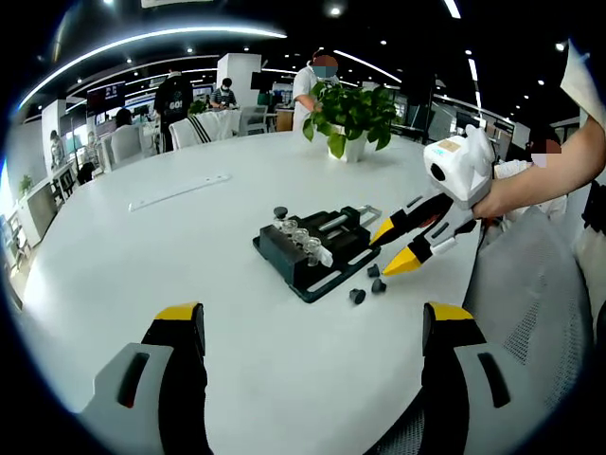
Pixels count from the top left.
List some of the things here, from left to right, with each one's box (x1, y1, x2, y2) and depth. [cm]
1. white plastic strip: [129, 174, 231, 212]; 46.8 cm
2. green potted plant: [188, 100, 206, 116]; 235.8 cm
3. white chair: [241, 105, 268, 136]; 278.0 cm
4. black monitor: [250, 71, 275, 92]; 308.8 cm
5. black rubber stopper: [274, 207, 288, 220]; 25.9 cm
6. green potted plant: [303, 82, 396, 162]; 59.8 cm
7. black rubber stopper: [349, 288, 365, 304]; 21.2 cm
8. black rubber stopper: [367, 264, 381, 278]; 25.1 cm
9. black rubber stopper: [371, 278, 386, 294]; 22.4 cm
10. black monitor: [456, 111, 480, 129]; 314.0 cm

